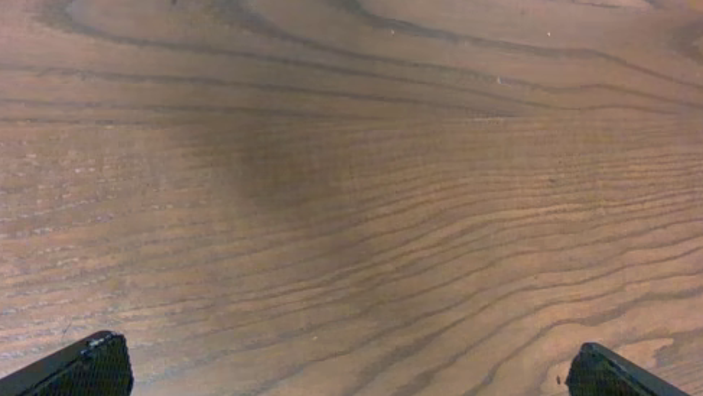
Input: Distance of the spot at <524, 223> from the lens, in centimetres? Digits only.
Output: 32.8
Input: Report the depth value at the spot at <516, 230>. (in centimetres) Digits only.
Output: 32.5
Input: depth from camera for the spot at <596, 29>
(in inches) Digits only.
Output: 15.2
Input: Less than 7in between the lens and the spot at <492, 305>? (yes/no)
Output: no
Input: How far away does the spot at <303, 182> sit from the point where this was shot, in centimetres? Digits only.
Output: 28.4
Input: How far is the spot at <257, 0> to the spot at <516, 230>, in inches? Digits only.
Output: 9.0
